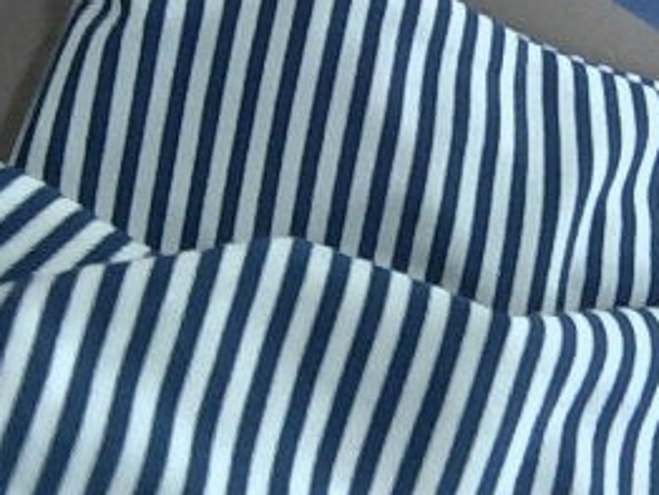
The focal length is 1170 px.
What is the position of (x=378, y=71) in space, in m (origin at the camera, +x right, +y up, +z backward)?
(0.009, 0.031, -0.202)

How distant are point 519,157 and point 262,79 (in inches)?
1.89

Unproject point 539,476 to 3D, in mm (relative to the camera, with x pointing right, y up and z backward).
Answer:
(34, -37, -194)

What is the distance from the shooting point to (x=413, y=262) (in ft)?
0.669

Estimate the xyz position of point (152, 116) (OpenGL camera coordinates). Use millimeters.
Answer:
(-30, 22, -199)

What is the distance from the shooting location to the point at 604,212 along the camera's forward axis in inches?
8.38

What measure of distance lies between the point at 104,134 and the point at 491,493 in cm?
8.7

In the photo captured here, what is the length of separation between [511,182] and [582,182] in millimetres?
14

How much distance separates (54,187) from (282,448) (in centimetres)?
6.0

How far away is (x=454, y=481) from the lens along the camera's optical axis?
0.188 metres

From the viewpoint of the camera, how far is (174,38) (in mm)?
200

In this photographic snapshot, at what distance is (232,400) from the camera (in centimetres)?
17.6

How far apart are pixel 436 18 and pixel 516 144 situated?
2.7cm

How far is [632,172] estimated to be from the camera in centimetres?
21.5

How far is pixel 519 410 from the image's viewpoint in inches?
7.50

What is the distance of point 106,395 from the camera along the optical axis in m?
0.168

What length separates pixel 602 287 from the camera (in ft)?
0.697

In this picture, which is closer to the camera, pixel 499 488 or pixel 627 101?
pixel 499 488

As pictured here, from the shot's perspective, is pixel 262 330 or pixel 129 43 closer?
pixel 262 330

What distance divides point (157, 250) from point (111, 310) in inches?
1.27
